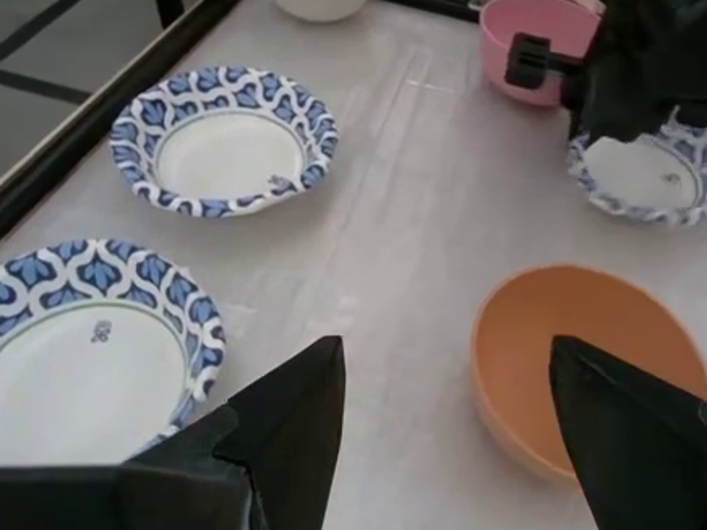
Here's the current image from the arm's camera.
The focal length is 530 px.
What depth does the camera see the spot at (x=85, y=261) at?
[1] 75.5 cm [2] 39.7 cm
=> 2
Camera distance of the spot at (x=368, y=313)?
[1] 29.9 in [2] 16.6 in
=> 2
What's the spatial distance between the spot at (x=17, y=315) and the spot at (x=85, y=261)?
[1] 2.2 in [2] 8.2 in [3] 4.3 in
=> 1
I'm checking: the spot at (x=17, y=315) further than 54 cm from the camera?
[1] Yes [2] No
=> 2
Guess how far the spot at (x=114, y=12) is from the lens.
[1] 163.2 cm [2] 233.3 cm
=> 2
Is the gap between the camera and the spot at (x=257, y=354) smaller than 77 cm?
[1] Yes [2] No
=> 1
